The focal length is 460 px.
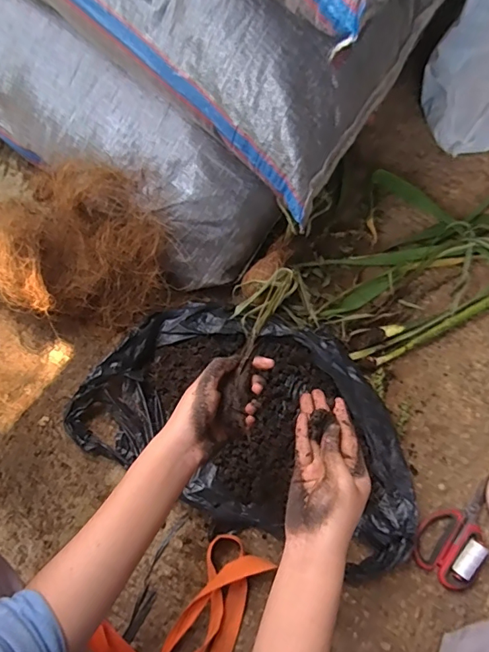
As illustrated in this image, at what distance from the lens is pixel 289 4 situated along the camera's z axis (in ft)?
1.455

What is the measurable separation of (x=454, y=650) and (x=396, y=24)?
0.757 m

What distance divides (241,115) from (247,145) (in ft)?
0.112

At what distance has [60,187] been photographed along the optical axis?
0.652 metres

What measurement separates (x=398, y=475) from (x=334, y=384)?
155mm

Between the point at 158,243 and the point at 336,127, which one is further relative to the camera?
the point at 158,243

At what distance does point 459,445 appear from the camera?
27.81 inches

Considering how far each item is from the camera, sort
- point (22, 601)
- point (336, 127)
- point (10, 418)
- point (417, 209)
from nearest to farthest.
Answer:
point (22, 601) → point (336, 127) → point (10, 418) → point (417, 209)

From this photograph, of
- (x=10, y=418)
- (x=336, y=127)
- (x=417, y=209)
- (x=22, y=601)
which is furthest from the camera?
(x=417, y=209)

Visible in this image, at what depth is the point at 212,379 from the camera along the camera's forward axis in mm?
451

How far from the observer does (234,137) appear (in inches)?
23.02

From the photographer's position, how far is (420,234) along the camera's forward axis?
826mm

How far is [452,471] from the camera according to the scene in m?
0.689

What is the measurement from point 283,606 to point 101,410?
0.393 m

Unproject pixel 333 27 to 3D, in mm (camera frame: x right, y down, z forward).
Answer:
(74, -253, 421)

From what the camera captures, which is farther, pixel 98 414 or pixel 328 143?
pixel 98 414

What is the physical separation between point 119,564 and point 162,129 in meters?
0.573

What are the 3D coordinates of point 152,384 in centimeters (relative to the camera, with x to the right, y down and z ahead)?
(-14.1, 9.1, 68.7)

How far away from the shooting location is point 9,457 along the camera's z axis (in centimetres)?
63.2

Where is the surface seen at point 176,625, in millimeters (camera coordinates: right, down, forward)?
(-88, 389, 557)

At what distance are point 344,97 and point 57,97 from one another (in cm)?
42.9

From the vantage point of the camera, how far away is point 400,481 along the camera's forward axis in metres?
0.641

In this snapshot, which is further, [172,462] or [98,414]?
[98,414]
